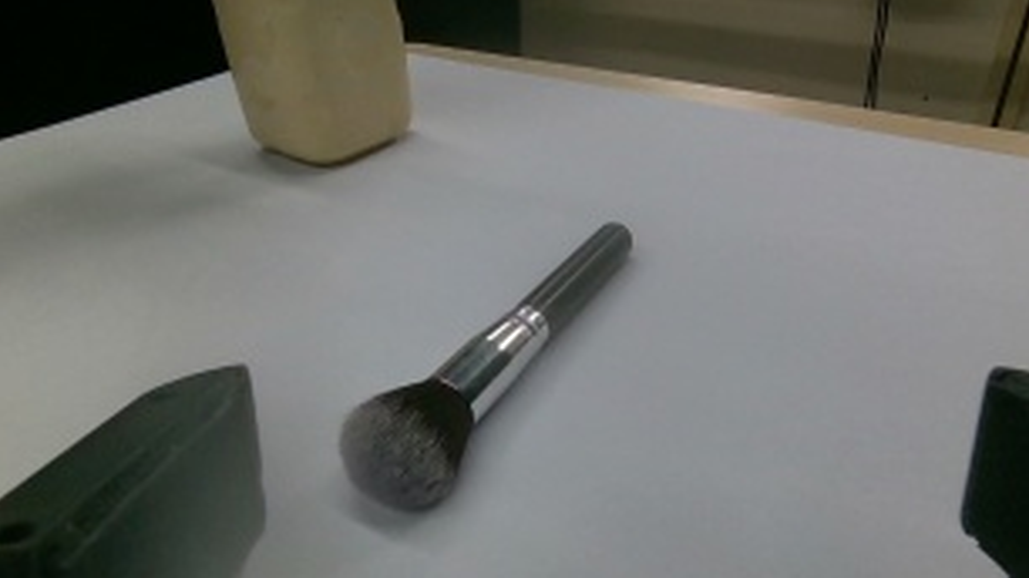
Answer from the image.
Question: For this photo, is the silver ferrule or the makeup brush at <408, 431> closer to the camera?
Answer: The makeup brush

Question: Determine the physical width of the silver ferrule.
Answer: 0.7in

